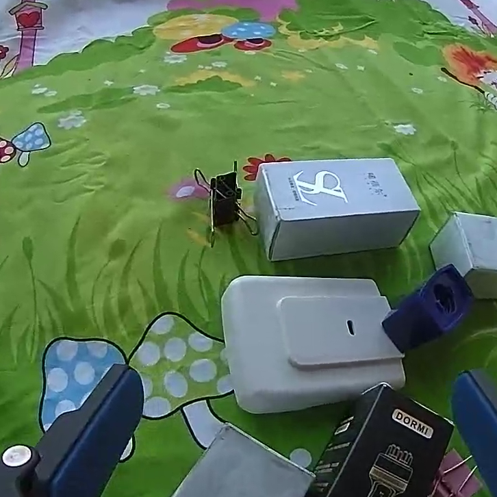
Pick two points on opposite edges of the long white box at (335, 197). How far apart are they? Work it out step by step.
Physical size: about 5.2 cm
Endpoints: (332, 160), (341, 253)
Apparent size = sqrt((341 - 332)^2 + (253 - 160)^2) = 93 px
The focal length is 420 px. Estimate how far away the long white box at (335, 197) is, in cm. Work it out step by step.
Depth = focal length * physical size / apparent size = 420 * 5.2 / 93 = 23.5 cm
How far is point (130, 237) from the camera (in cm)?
22.0
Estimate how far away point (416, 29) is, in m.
0.458
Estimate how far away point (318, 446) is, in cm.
17.9
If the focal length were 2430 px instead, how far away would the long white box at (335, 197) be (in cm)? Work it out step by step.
Depth = focal length * physical size / apparent size = 2430 * 5.2 / 93 = 135.9 cm
